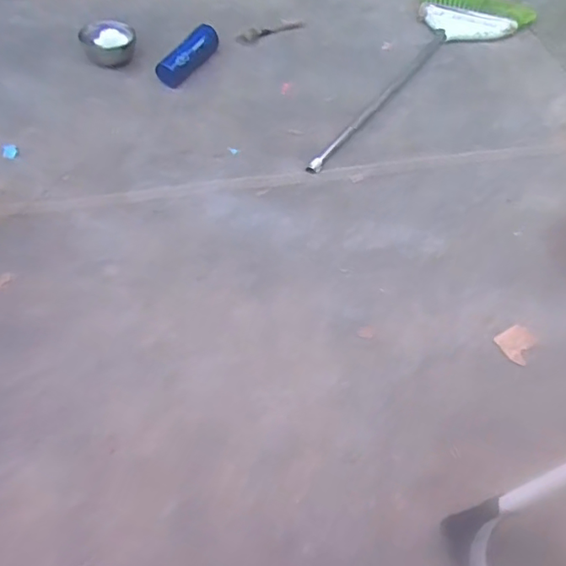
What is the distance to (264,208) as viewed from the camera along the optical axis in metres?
0.999

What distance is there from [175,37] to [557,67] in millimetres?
856

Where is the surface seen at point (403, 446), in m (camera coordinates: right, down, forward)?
(0.159, 0.216, 0.721)

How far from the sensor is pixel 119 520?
671 millimetres

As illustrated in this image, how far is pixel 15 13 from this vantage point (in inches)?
50.45

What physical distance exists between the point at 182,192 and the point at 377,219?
35.9cm

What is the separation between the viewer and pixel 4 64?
1.204 m

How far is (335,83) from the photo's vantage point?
118.6 centimetres

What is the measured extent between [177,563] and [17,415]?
308 mm

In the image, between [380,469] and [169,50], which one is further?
[169,50]

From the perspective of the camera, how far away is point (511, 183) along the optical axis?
1.014 meters

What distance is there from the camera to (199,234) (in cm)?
95.3

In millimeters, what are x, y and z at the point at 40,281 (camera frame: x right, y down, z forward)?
(-389, -3, 873)

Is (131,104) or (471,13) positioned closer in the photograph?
(131,104)

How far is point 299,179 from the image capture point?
1.034m

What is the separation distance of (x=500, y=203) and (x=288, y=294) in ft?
1.387

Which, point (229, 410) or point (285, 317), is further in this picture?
point (285, 317)

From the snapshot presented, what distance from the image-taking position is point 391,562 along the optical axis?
64.0 centimetres

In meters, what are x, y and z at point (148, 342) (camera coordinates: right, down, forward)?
(-0.202, 0.090, 0.821)

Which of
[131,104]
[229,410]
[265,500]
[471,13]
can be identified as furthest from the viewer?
[471,13]

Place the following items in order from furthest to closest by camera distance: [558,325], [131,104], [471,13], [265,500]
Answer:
[471,13] > [131,104] > [558,325] > [265,500]

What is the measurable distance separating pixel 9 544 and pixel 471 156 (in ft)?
3.197

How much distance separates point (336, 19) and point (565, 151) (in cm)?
62.0
